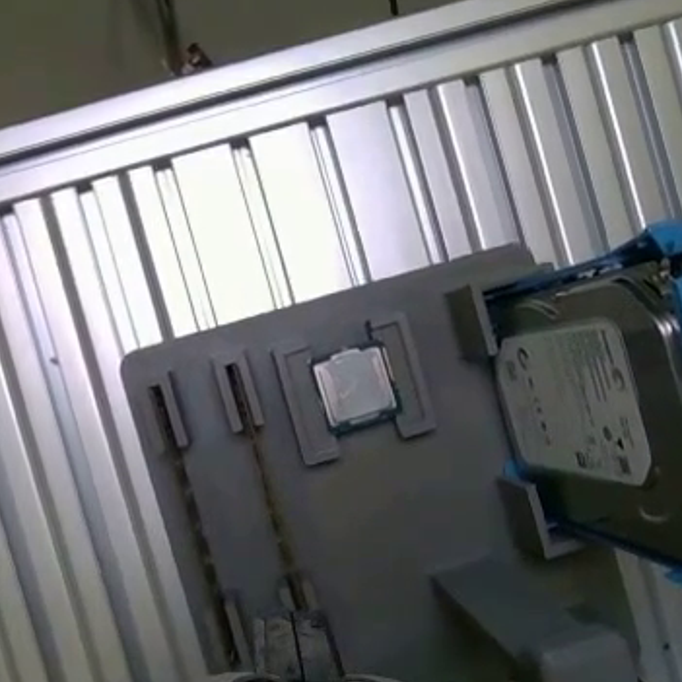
From the camera's point of view, is the hard drive or the square silver processor @ (352, 377) farther away? Answer in a sentence. -> The square silver processor is further.
need width of the square silver processor @ (352, 377)
Tell me briefly. -> Roughly 33 mm.
Report the point-to-point distance between the hard drive @ (628, 407) and the square silver processor @ (352, 377). Answer in a sentence. -> The distance is about 127 mm.
